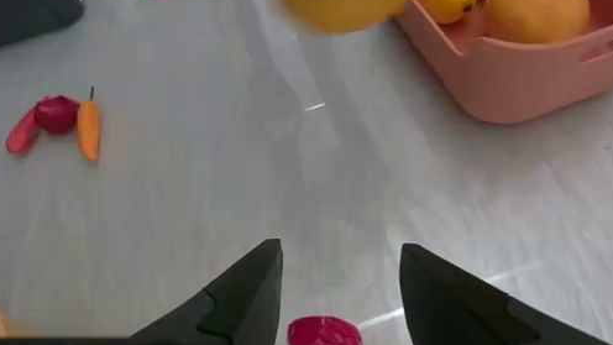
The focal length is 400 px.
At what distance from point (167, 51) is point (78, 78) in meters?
0.084

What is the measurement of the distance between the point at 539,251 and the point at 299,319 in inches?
5.33

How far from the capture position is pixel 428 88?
0.291 meters

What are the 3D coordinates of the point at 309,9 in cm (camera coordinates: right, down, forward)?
(0.1, -8.0, 19.8)

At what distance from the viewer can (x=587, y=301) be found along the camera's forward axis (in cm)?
19.7

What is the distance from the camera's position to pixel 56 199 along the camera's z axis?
290 millimetres

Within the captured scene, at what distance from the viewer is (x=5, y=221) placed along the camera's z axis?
286 mm

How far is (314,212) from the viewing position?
0.251 m

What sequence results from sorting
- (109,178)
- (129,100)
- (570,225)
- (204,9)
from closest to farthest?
(570,225) → (109,178) → (129,100) → (204,9)

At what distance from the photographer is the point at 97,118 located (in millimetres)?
318

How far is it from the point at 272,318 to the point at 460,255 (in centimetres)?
16.3

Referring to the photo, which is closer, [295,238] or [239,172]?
[295,238]

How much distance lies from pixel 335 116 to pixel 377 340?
155mm

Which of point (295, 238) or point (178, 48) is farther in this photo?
point (178, 48)

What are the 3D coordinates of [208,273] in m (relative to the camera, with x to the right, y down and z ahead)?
(-0.059, 0.061, 0.239)

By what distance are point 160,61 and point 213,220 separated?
0.176 m

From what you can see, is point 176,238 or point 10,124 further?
point 10,124

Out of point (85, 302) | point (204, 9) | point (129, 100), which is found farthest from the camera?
point (204, 9)

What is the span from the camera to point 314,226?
245 mm

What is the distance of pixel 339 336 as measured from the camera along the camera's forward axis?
7.63 inches

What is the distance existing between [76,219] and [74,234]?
12mm

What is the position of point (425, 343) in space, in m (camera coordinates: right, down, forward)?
(0.026, 0.038, 0.086)

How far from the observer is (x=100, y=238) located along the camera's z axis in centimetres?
26.5
